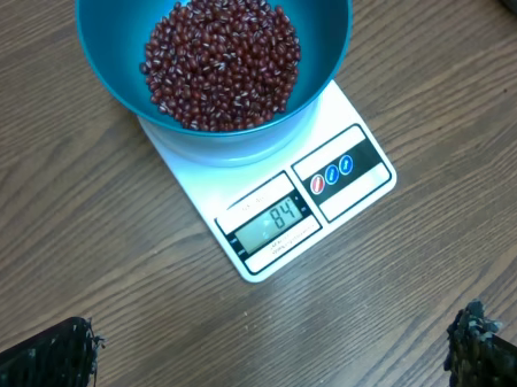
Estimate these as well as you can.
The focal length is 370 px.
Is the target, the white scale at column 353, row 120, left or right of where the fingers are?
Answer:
Right
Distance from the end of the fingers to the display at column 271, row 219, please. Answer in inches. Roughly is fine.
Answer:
8 inches
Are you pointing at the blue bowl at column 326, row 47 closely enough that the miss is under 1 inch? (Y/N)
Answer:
N
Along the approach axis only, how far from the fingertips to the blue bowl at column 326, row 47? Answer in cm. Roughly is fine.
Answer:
21 centimetres
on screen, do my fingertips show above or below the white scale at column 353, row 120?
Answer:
Below
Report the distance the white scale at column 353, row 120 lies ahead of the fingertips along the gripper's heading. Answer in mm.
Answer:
236 millimetres
